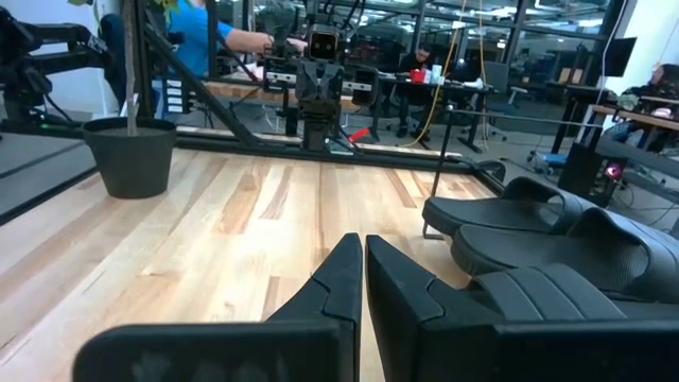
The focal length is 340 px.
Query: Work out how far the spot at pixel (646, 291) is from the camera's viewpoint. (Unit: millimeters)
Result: 271 mm
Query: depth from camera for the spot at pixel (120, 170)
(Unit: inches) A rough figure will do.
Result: 19 in
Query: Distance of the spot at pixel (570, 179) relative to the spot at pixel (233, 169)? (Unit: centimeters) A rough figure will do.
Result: 351 cm
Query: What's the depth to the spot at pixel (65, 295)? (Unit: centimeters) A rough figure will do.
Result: 31 cm
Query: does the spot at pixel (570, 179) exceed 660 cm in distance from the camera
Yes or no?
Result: no
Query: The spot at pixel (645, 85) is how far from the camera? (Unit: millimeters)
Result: 3149 mm
